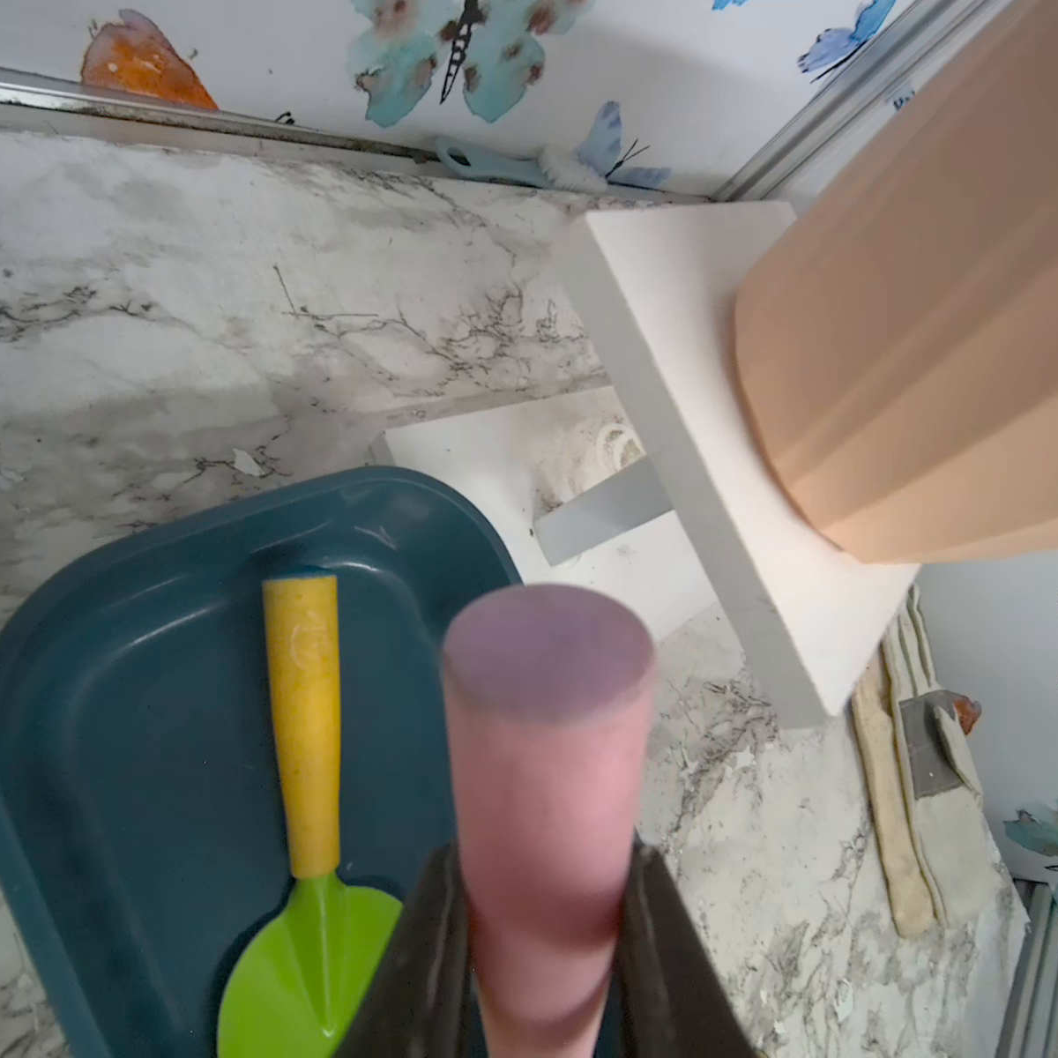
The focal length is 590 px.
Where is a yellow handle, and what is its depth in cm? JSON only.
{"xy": [301, 600], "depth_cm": 21.0}
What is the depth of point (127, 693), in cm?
20.3
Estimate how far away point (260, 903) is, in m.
0.21
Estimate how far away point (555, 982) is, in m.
0.07
